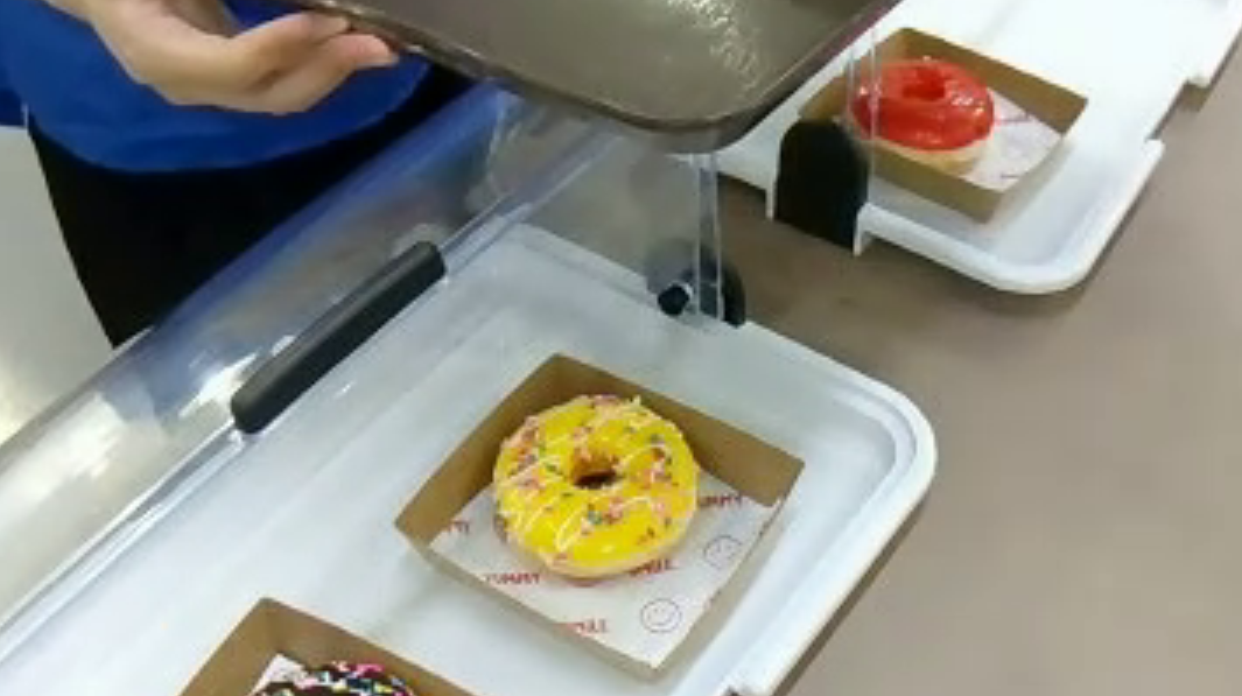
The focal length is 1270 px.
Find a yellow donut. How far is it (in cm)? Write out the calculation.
Pixel: (596, 480)
Edge pixels: (495, 486), (697, 486)
Size in pixels = 697 − 495 = 202 px
Actual size ≈ 9.2 cm
Depth = focal length × actual size ÷ size in pixels = 1270 × 9.2 ÷ 202 = 57.8 cm
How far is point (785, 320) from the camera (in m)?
0.679
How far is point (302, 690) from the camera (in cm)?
49.8
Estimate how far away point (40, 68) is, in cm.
71.7
